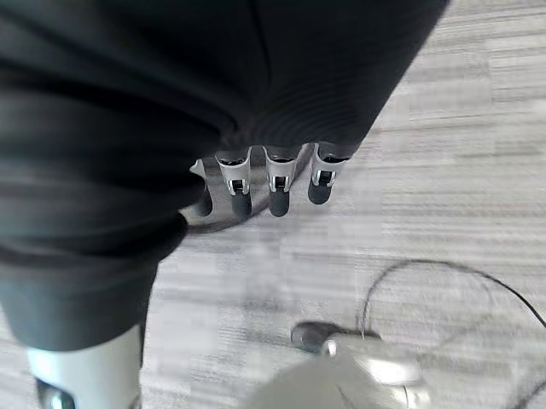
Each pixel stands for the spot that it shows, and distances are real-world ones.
Give an estimate of the distance between the spot at pixel <332, 309> and the spot at pixel <352, 303>. Round it. Spell it out.
five centimetres

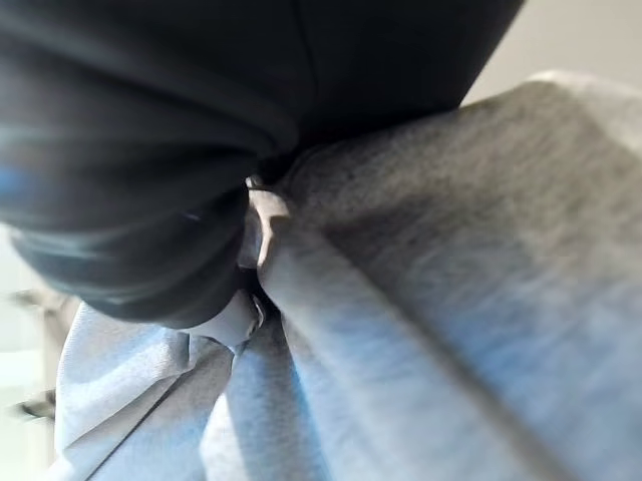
Give an estimate of the distance between the spot at pixel <262, 235> and the spot at pixel <461, 181>. Round it. Spell it out.
five centimetres

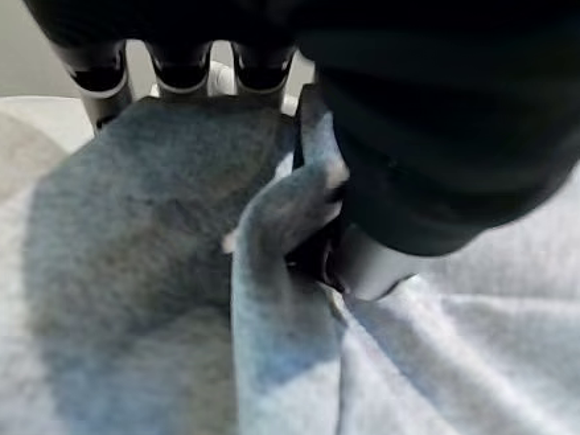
Give an estimate of the distance between the spot at pixel <541, 393> and the spot at pixel <509, 61>. Round it. Spell it out.
eleven centimetres

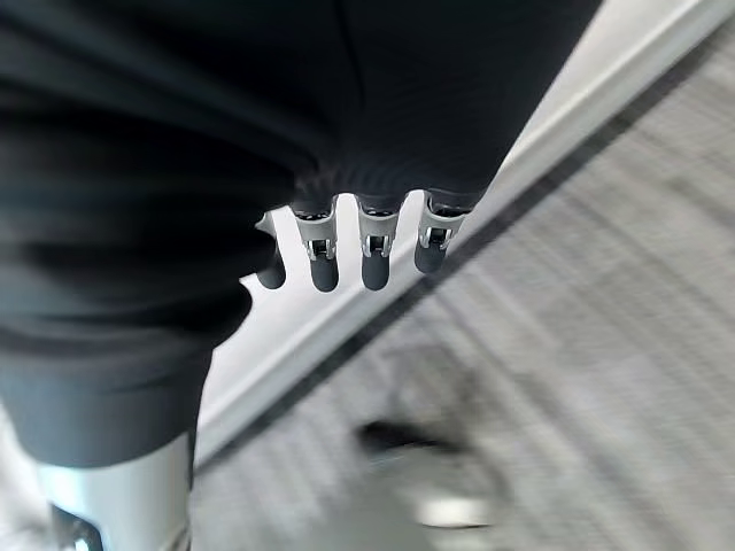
Give an estimate of the distance between the spot at pixel <431, 372> and the spot at pixel <539, 232>. Round it. Spell it out.
thirty-three centimetres

